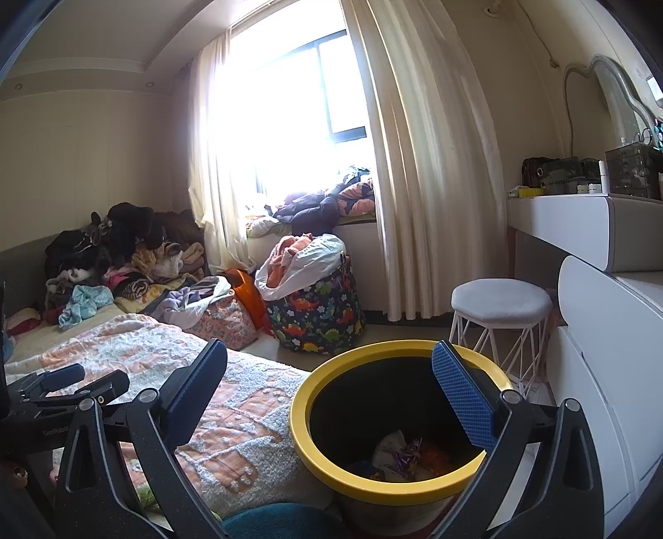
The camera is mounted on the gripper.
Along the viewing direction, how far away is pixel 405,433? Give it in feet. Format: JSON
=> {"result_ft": 1.3}
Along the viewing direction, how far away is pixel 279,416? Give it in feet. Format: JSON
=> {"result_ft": 1.0}
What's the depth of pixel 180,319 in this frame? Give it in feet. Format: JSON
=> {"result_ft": 4.1}
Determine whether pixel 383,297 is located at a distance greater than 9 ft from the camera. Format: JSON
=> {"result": false}
